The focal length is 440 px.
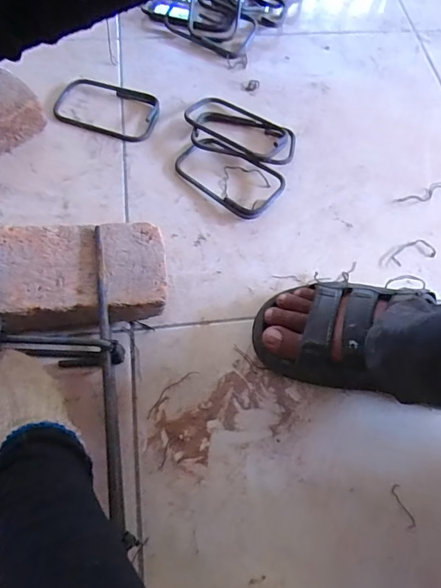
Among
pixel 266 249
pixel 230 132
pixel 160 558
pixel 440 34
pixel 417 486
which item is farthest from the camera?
pixel 440 34

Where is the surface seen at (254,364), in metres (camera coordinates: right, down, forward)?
(0.037, 0.077, 0.477)

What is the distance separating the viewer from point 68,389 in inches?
17.89

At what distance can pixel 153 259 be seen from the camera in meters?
0.463

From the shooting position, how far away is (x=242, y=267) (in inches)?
20.89

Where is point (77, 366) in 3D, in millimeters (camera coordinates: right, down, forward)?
(-150, 76, 464)

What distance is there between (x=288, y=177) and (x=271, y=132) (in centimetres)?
8.7

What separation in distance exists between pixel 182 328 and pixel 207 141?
266 mm

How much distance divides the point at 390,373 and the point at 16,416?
0.934 feet

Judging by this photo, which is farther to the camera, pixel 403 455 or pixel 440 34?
pixel 440 34

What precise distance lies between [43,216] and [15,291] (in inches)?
5.73

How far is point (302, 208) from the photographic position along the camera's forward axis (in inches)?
22.46

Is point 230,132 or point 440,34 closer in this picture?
point 230,132

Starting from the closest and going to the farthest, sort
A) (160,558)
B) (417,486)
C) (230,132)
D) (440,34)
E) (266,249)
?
(160,558), (417,486), (266,249), (230,132), (440,34)

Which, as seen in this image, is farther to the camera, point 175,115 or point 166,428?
point 175,115

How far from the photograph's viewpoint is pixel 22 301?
1.394ft

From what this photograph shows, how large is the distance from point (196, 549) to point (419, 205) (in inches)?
19.28

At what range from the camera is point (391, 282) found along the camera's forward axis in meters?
0.514

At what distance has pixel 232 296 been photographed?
0.514 meters

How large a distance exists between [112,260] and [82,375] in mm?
125

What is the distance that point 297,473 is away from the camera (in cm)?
43.1

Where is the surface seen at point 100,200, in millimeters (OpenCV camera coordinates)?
(-151, -118, 557)

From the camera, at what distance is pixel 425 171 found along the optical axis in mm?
609
